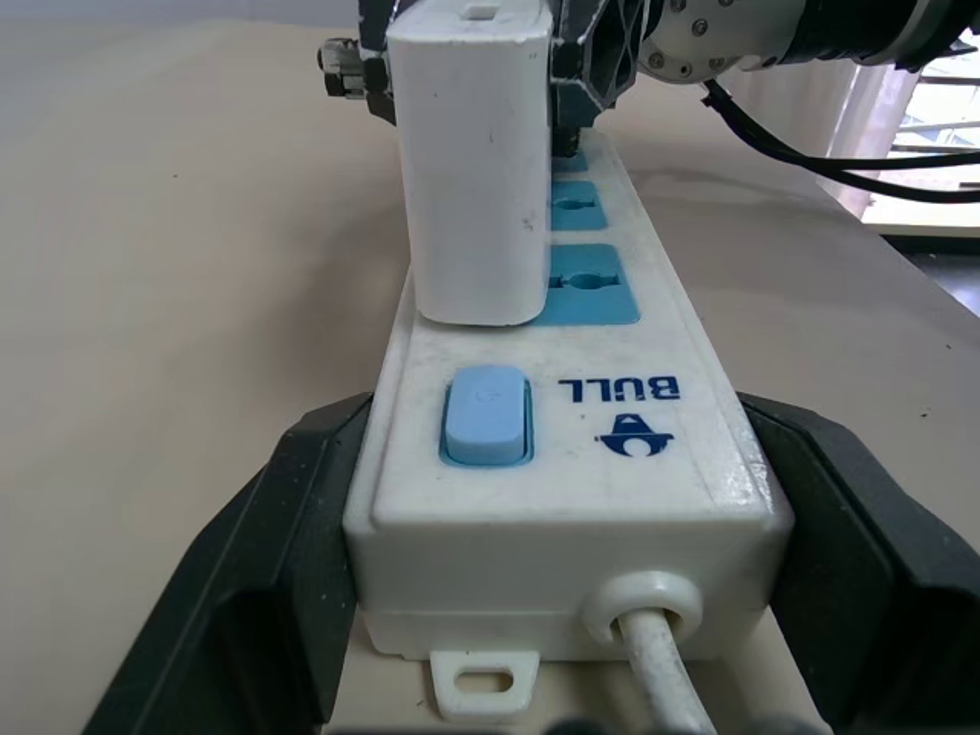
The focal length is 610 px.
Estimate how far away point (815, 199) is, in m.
0.262
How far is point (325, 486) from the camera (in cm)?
7.3
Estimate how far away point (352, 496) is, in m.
0.079
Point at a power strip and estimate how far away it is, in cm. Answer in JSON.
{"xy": [574, 461], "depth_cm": 8.2}
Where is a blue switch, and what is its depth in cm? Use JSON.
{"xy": [486, 417], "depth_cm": 8.4}
